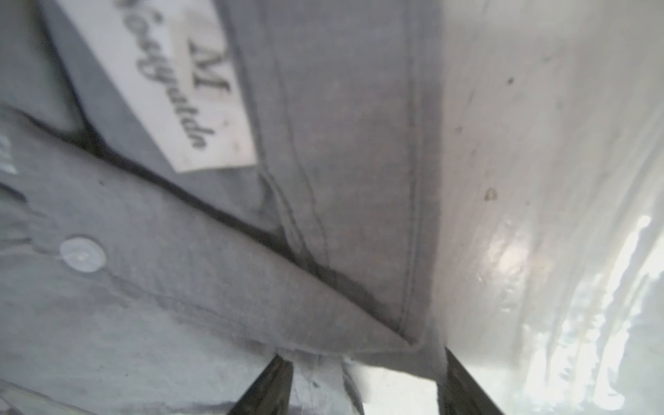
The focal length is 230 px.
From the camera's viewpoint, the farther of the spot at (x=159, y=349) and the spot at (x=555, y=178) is the spot at (x=159, y=349).
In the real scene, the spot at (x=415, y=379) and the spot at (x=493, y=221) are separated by 75 millimeters, point to point.
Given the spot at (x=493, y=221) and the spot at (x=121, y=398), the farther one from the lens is the spot at (x=121, y=398).
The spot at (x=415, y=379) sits 100 millimeters from the camera.
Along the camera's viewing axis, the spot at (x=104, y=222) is 66 millimeters out.
